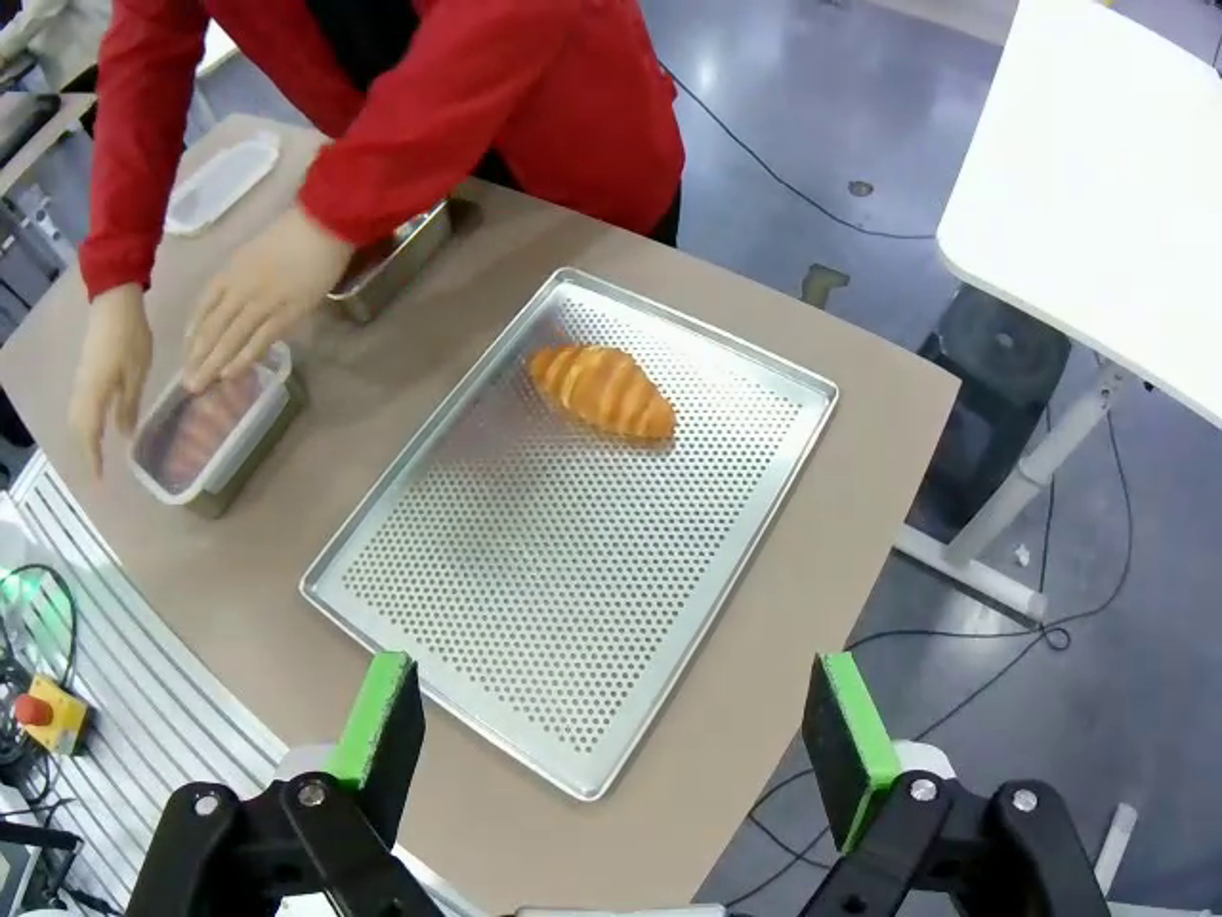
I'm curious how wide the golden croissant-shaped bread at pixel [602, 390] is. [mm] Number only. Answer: 70
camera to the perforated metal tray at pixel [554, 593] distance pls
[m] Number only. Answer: 0.539
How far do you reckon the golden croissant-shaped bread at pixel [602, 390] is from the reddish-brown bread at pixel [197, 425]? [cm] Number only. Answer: 40.5
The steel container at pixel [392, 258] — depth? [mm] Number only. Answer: 655
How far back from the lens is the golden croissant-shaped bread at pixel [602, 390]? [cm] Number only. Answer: 57.4
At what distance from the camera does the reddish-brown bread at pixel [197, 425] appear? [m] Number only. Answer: 0.601
